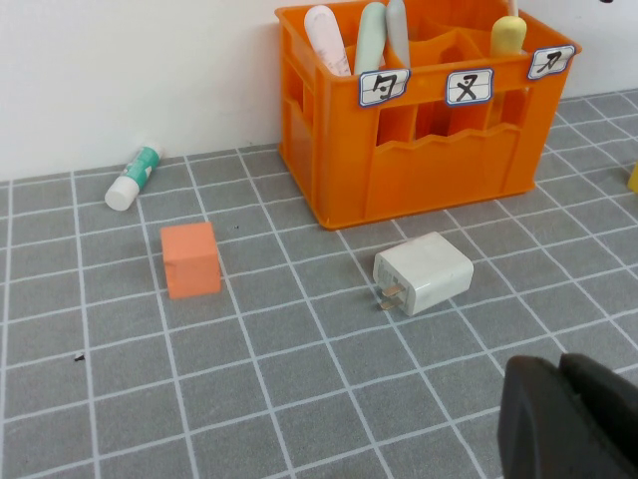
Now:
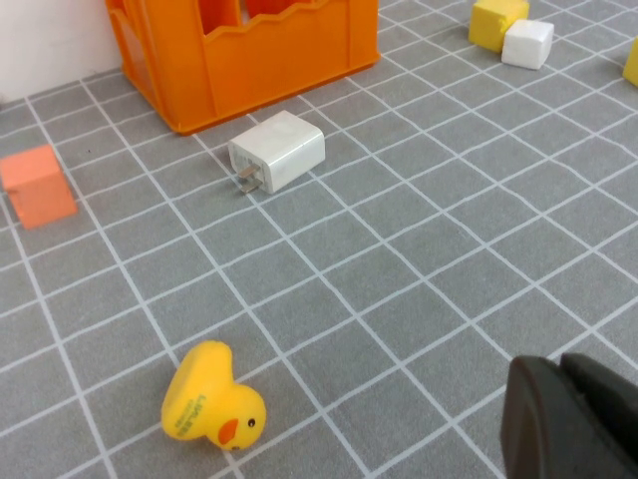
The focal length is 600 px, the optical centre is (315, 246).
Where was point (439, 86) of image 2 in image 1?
[593, 231]
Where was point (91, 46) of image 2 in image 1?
[255, 121]
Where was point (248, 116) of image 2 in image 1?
[393, 222]
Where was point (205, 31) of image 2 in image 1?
[377, 143]
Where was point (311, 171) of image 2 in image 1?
[452, 299]
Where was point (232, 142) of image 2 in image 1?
[381, 255]
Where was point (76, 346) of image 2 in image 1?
[203, 442]
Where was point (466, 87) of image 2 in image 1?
[621, 239]
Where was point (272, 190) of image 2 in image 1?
[412, 313]
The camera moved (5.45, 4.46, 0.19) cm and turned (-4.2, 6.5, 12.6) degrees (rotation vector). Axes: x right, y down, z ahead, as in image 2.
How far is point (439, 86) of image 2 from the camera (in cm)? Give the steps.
In image 1: (593, 231)
Lens distortion: small
With the camera's turn undone = (593, 231) rotated by (4.2, -6.5, -12.6) degrees = (502, 138)
Parallax in x = 502 - 439 = 63 px
Pixels from centre = 502 - 315 = 187 px
Depth = (focal length · move right - pixels from centre · move ahead) / parallax = (600 · 5.45 - 187 · 0.19) / 63 = (3270 - 35.53) / 63 = 3234.47 / 63 = 51.3 cm
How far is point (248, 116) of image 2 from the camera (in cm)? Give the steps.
In image 1: (393, 222)
Lens distortion: small
With the camera's turn undone = (393, 222) rotated by (4.2, -6.5, -12.6) degrees = (313, 169)
Parallax in x = 313 - 248 = 65 px
Pixels from centre = 313 - 315 = -2 px
Depth = (focal length · move right - pixels from centre · move ahead) / parallax = (600 · 5.45 - (-2) · 0.19) / 65 = (3270 - (-0.38)) / 65 = 3270.38 / 65 = 50.3 cm
